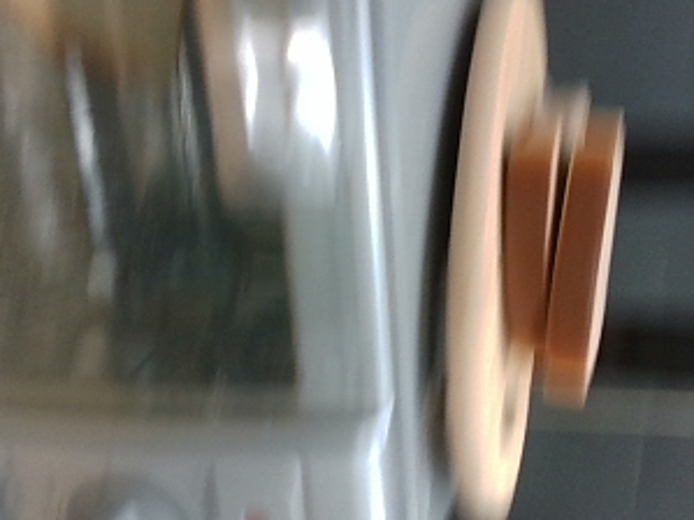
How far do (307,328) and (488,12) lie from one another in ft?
0.380

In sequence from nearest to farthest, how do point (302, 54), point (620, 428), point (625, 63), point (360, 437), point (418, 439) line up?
point (302, 54), point (360, 437), point (418, 439), point (625, 63), point (620, 428)

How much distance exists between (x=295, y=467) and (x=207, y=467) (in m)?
0.025

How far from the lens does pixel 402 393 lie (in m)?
0.198

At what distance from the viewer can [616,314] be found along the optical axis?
0.298 m

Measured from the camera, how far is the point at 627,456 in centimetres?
49.7

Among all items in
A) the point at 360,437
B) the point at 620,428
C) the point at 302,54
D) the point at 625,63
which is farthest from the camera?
the point at 620,428

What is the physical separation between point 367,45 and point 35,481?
153 mm

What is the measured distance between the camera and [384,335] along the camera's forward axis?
0.611 ft

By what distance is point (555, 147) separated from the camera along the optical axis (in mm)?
204

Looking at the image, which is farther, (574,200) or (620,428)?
(620,428)

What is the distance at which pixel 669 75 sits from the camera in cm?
42.6

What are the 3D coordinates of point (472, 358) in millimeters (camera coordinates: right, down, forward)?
(34, 27, 195)

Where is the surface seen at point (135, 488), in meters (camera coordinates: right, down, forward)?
(-0.059, 0.064, 0.200)

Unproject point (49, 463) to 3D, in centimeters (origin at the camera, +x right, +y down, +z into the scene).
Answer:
(-8.4, 5.7, 20.3)

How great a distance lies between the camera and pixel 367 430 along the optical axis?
0.620 ft

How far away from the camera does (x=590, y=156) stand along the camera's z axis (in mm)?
208

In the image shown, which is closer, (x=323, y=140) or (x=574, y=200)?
(x=323, y=140)

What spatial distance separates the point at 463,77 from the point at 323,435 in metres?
0.122

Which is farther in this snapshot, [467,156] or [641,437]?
[641,437]

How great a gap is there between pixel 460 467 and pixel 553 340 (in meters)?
0.046

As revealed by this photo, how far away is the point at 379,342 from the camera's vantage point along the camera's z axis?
185 mm

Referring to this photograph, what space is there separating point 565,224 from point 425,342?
0.173 feet
